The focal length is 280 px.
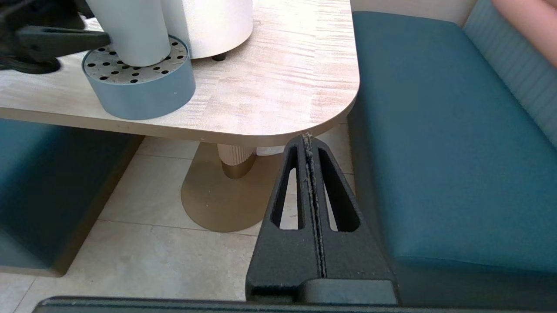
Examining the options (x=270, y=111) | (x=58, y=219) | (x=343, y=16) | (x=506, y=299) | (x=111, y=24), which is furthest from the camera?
(x=58, y=219)

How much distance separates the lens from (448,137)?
771 millimetres

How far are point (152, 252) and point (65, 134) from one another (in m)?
0.464

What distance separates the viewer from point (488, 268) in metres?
0.565

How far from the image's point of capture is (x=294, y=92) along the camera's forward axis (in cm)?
38.2

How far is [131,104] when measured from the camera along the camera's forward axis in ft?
1.037

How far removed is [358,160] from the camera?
36.14 inches

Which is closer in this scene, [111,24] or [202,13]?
[111,24]

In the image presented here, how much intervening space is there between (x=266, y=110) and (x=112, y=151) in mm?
928

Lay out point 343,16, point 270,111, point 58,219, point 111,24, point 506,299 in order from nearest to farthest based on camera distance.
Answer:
point 111,24, point 270,111, point 343,16, point 506,299, point 58,219

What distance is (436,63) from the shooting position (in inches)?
40.36

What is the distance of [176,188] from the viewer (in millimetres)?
1137

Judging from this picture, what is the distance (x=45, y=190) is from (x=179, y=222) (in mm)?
418

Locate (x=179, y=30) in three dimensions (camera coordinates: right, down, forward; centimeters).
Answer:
(-13.1, -16.9, 37.3)

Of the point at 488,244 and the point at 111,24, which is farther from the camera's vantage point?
the point at 488,244

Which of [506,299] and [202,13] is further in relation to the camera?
[506,299]

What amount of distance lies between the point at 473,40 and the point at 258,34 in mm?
1151

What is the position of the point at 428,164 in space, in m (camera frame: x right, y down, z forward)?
(0.380, 0.020, 0.704)

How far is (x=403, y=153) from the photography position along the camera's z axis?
72.8 cm

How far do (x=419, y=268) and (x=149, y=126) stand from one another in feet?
1.908

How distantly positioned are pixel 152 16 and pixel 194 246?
848mm

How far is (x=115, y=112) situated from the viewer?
12.81 inches

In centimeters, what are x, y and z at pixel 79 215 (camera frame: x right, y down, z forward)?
(-65.5, 19.3, 92.1)
